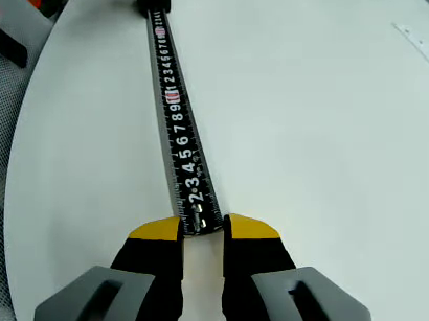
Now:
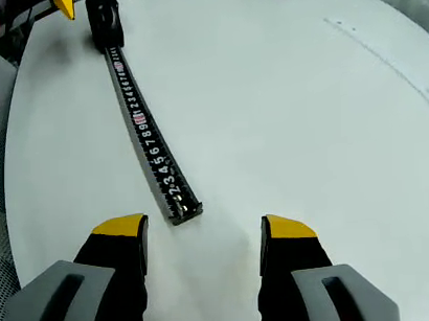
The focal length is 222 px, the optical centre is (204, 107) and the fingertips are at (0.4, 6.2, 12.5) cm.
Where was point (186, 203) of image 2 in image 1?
[206, 217]
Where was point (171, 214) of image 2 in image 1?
[184, 226]
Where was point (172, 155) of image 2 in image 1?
[202, 150]
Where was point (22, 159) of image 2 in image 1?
[37, 122]
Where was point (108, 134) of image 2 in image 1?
[132, 109]
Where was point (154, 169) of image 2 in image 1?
[177, 165]
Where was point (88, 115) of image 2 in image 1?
[115, 84]
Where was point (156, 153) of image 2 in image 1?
[184, 144]
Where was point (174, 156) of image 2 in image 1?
[204, 151]
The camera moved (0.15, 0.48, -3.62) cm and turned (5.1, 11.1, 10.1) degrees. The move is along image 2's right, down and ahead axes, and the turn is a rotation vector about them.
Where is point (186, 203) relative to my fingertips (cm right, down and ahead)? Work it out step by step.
Same point in image 1: (206, 217)
Lens distortion: large, but it mostly cancels out here
With the camera's turn undone = (206, 217) rotated by (-5.1, -11.1, -10.1) degrees = (184, 246)
Disparity in y = 246 - 203 = 43 px
Pixels from centre = 246 - 107 = 139 px
Depth = (focal length × move down - pixels from centre × move ahead) / disparity = (222 × 0.48 - 139 × (-3.62)) / 43 = (106.56 - (-503.18)) / 43 = 609.74 / 43 = 14.2 cm
Right of the camera ≈ -1.3 cm
Down from the camera ≈ 6.6 cm
From the fingertips = (right, down, depth) - fingertips = (-1.3, 6.6, 14.2) - (0.4, 6.2, 12.5) = (-1.7, 0.4, 1.7) cm
Between the fingers? no
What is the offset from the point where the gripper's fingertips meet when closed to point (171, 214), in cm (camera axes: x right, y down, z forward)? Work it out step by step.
Same point in image 1: (184, 226)
Lens distortion: large, but it mostly cancels out here
With the camera's turn undone = (184, 226) rotated by (-5.1, -11.1, -10.1) degrees = (162, 262)
Disparity in y = 262 - 214 = 48 px
Pixels from centre = 262 - 107 = 155 px
Depth = (focal length × move down - pixels from centre × move ahead) / disparity = (222 × 0.48 - 155 × (-3.62)) / 48 = (106.56 - (-561.1)) / 48 = 667.66 / 48 = 13.9 cm
Right of the camera ≈ -2.3 cm
Down from the camera ≈ 7.4 cm
From the fingertips = (right, down, depth) - fingertips = (-2.3, 7.4, 13.9) - (0.4, 6.2, 12.5) = (-2.7, 1.2, 1.4) cm
Between the fingers? maybe
